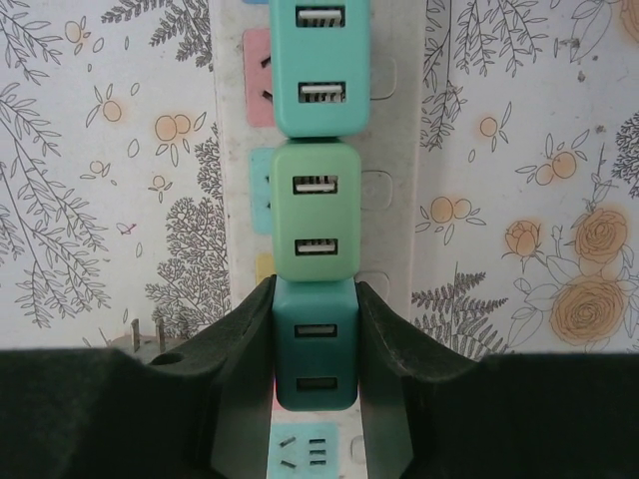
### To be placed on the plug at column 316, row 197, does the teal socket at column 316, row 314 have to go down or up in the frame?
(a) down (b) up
(b)

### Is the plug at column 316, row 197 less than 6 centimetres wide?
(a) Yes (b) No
(a)

